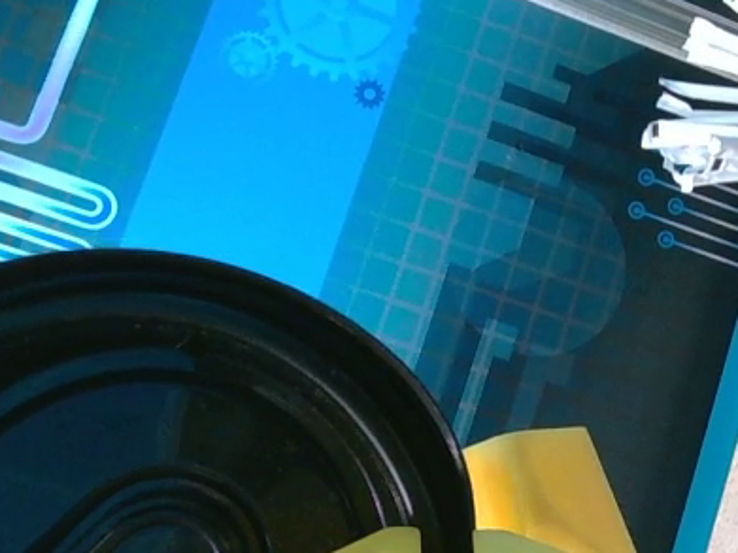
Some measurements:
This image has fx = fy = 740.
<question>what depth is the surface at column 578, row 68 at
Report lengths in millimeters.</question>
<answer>~748 mm</answer>
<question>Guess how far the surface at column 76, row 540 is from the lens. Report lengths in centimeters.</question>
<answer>~10.0 cm</answer>
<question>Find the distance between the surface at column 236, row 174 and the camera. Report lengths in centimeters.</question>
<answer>~73.0 cm</answer>
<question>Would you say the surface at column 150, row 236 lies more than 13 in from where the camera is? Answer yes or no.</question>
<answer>yes</answer>
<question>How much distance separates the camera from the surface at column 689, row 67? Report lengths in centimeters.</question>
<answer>~75.2 cm</answer>
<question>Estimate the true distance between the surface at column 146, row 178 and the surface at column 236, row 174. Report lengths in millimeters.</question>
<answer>~85 mm</answer>
